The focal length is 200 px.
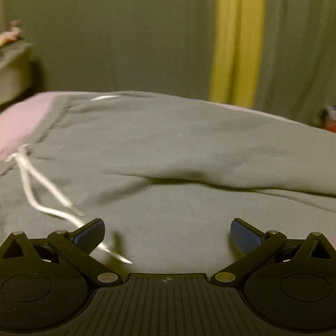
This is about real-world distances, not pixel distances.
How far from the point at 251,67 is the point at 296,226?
1.08 meters

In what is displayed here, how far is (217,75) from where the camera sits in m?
1.05

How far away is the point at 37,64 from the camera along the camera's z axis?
4.619 ft

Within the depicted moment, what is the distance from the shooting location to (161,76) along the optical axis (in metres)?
1.16

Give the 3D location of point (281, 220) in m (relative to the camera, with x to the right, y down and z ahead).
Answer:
(0.113, 0.051, 0.171)

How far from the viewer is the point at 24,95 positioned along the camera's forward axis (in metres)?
1.30

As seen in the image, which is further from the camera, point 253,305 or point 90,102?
point 90,102

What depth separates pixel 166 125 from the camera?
0.871 feet

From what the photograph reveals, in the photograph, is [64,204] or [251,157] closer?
[64,204]

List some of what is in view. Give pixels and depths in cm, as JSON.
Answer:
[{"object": "white drawstring", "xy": [29, 193], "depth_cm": 19.9}, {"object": "grey sweatpants", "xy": [192, 161], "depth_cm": 20.4}, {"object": "yellow strip", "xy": [237, 49], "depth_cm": 92.7}]

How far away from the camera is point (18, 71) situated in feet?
3.62

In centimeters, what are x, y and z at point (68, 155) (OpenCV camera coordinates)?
(-13.0, -1.7, 24.1)

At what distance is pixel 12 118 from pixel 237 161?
53.5cm

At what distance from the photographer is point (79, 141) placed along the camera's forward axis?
257mm

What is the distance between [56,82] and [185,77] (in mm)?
1175

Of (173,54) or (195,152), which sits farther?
(173,54)

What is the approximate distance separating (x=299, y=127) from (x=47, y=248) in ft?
1.12

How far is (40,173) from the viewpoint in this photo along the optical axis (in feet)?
0.72
